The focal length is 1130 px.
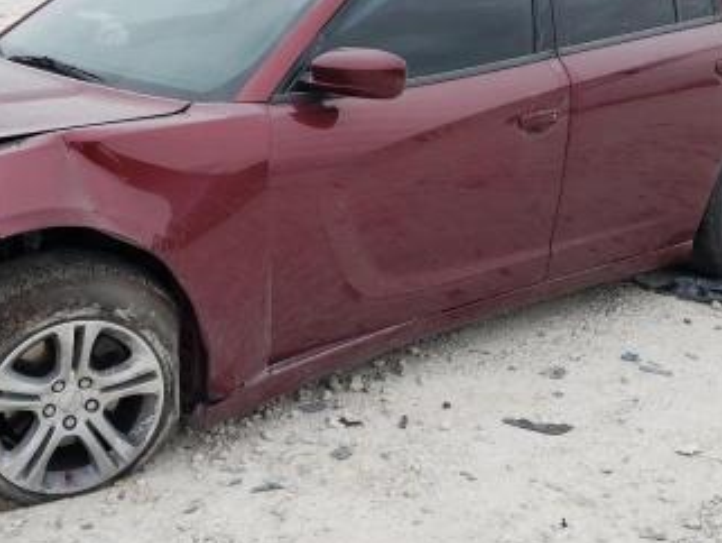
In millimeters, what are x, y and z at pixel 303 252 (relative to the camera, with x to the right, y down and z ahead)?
(-168, -56, 3292)

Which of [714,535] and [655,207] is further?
[655,207]

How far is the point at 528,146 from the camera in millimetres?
3806

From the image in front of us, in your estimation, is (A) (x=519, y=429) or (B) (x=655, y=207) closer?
(A) (x=519, y=429)

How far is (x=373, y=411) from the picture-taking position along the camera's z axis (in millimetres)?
3675

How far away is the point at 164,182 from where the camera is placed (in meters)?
2.95

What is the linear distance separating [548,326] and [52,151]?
232 cm

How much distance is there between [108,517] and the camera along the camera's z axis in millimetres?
2993

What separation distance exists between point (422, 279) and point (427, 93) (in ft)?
1.95

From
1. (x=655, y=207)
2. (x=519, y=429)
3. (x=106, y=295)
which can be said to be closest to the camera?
(x=106, y=295)

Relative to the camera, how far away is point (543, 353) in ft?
13.9

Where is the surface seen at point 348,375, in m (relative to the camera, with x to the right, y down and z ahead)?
(-0.05, 0.36, 3.91)

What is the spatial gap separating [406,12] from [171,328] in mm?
1278

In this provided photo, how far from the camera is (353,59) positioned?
3115 mm

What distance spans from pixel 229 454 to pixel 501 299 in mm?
1172

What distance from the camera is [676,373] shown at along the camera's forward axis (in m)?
4.12

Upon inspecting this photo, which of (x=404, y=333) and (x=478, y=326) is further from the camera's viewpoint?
(x=478, y=326)

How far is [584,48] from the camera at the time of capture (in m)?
4.01

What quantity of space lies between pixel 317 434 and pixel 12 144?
134 centimetres

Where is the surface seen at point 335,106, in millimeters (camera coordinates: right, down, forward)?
(-75, -479, 3273)

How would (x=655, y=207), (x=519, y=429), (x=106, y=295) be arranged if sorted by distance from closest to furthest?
(x=106, y=295)
(x=519, y=429)
(x=655, y=207)

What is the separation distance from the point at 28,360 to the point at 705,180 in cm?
284

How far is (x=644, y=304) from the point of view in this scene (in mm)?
4752
